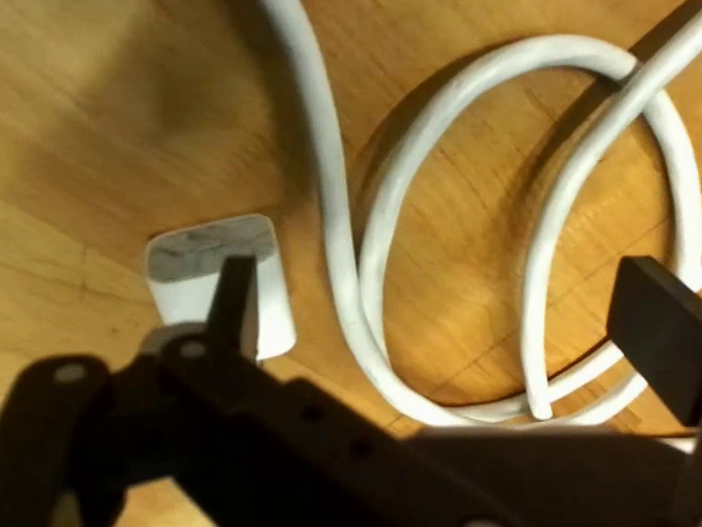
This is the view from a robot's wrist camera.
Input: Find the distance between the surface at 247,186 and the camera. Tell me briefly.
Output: Somewhere near 0.206 m.
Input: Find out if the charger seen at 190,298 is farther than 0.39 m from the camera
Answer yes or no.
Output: No
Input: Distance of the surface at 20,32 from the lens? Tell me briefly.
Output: 0.163 m or so.
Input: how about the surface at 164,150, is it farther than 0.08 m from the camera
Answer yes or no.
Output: Yes
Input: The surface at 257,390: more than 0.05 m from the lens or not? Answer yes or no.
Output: Yes
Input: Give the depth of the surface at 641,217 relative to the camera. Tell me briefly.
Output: Roughly 0.260 m.
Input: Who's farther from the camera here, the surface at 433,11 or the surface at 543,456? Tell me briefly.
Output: The surface at 433,11 is further away.
